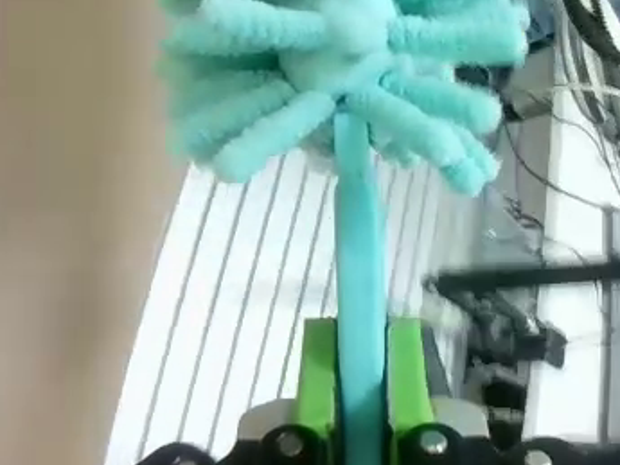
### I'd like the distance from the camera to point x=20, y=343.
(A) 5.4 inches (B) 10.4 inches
B

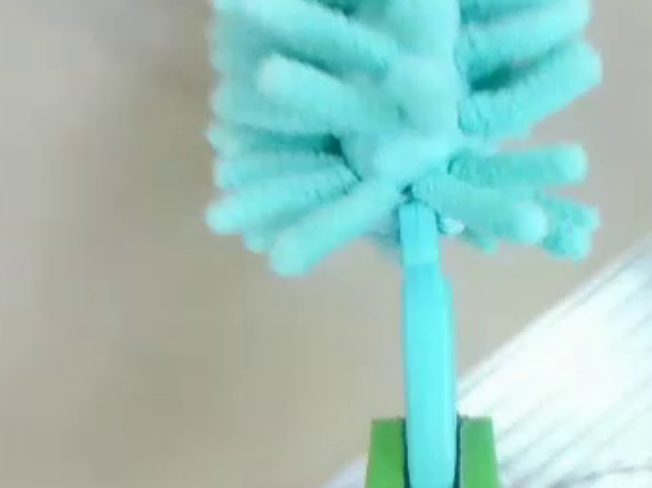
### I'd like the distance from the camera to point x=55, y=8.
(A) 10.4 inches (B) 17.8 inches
A

